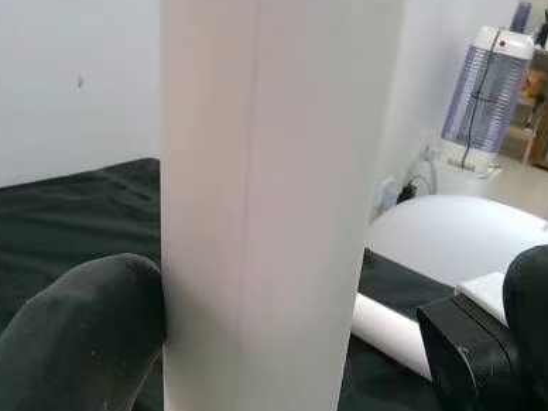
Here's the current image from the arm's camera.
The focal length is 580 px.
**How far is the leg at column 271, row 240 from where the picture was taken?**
8.2 cm

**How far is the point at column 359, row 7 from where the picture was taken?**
7.4 cm

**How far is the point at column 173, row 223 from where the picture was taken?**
8.8 cm

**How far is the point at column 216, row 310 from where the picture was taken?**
8.7 cm

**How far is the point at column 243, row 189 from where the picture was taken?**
8.0 cm

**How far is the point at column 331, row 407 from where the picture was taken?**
10.3 cm

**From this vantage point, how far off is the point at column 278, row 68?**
7.4 cm

